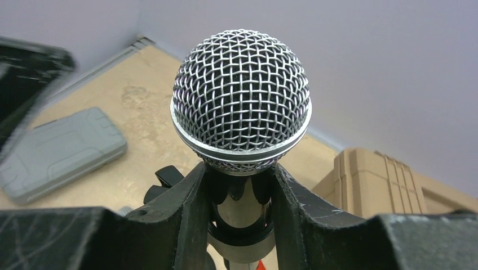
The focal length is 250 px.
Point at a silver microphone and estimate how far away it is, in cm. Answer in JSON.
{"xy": [241, 105], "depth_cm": 8.2}
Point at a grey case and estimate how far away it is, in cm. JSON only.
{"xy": [69, 146], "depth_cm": 44.6}
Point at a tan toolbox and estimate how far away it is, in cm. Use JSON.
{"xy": [372, 185], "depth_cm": 40.5}
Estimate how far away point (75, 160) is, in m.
0.44
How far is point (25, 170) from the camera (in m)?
0.40
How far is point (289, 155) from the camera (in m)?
0.68
